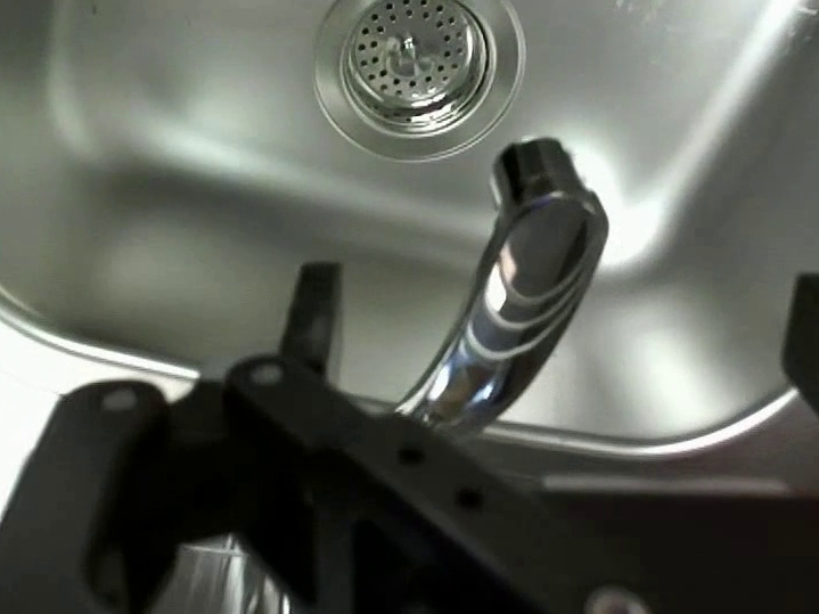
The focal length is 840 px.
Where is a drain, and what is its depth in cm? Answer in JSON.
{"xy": [417, 57], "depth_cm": 48.4}
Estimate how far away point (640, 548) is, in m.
0.087
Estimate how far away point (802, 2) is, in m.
0.477
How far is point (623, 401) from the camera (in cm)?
50.0
